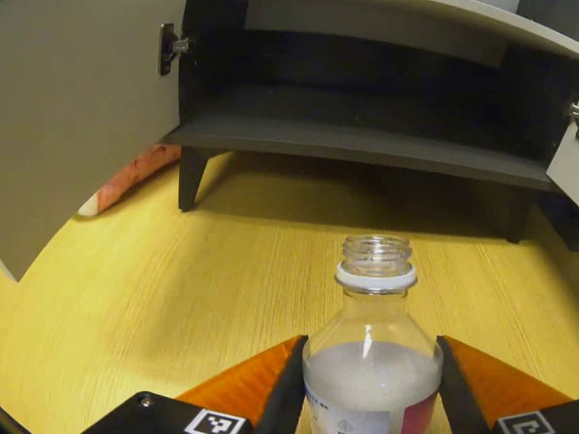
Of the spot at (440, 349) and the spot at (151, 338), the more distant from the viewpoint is the spot at (151, 338).
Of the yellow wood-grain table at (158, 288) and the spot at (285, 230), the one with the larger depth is the spot at (285, 230).
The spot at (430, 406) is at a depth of 0.098 meters.
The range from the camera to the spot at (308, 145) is 0.292 meters.
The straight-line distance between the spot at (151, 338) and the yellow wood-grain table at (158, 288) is 0.063 meters.
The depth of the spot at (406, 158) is 0.285 meters.
